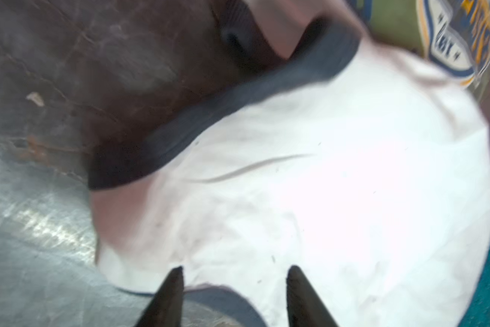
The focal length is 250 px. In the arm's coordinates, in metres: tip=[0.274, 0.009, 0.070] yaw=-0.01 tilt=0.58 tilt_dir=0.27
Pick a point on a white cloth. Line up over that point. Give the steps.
White cloth: at (347, 179)
Spot straight below the gripper: (174, 202)
Offset right in the image ≈ 0.117 m
Offset up in the image ≈ -0.006 m (measured in the arm's xy plane; from this camera angle, the point appears above the landing spot)
Image right, in the arm's axes = (cos(yaw), sin(yaw)) = (cos(-0.01), sin(-0.01)) = (1.000, -0.010)
Image up, in the arm's axes = (-sin(yaw), cos(yaw)) = (0.010, 1.000)
Move = offset right × image right + offset up × image up = 0.117 × (1.000, -0.010) + (-0.006) × (0.010, 1.000) = (0.117, -0.007) m
Target = tip + move = (0.274, 0.009) + (0.117, -0.007) = (0.391, 0.002) m
Distance to move = √(0.117² + (-0.007)²) = 0.117 m
Already lined up (within 0.02 m)? 0.117 ≥ 0.02, so no
